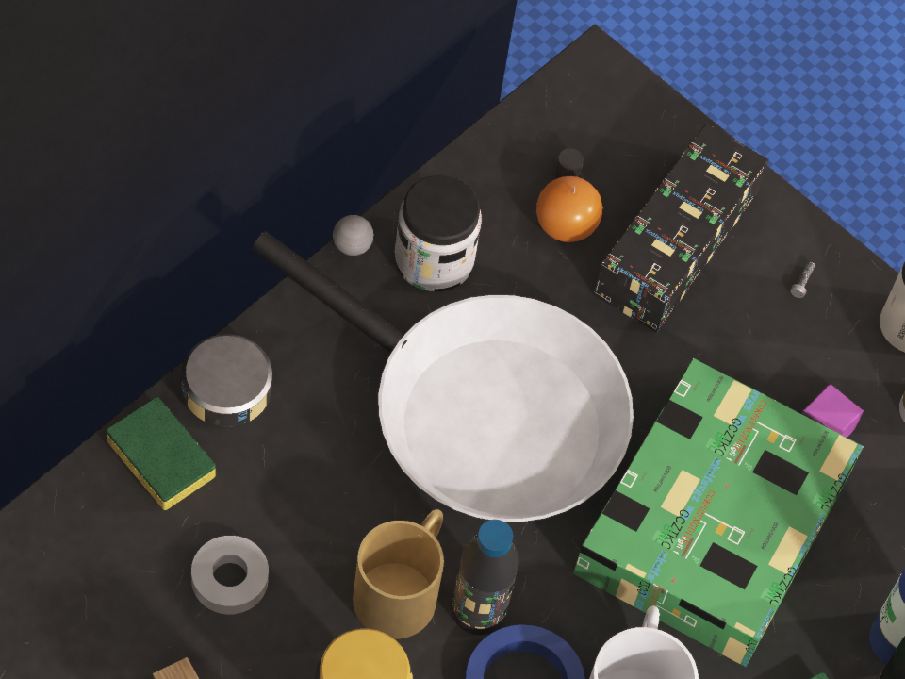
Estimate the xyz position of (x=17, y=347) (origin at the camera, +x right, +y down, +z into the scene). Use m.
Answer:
(-0.411, 0.008, 2.436)

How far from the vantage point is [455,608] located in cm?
232.9

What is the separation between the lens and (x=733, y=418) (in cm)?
240.5

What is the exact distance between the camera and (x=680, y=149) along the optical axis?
2624mm

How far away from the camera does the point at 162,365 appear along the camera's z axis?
2736mm

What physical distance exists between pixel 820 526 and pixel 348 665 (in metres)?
0.486

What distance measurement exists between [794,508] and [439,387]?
35.8cm

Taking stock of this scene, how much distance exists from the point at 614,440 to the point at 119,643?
1.632 ft

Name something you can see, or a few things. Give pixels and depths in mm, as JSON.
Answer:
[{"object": "jar", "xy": [437, 233], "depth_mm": 2433}, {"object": "sponge", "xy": [160, 453], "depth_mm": 2380}]

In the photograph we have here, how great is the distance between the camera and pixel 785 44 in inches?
141.44

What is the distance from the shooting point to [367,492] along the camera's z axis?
7.892ft

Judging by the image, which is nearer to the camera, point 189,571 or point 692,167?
point 189,571

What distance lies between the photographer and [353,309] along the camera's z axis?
8.000 ft

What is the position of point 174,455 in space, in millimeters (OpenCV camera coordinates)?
(-257, 108, 2380)

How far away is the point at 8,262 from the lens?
2.304 m

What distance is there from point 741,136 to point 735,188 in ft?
3.267

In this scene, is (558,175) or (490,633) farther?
(558,175)
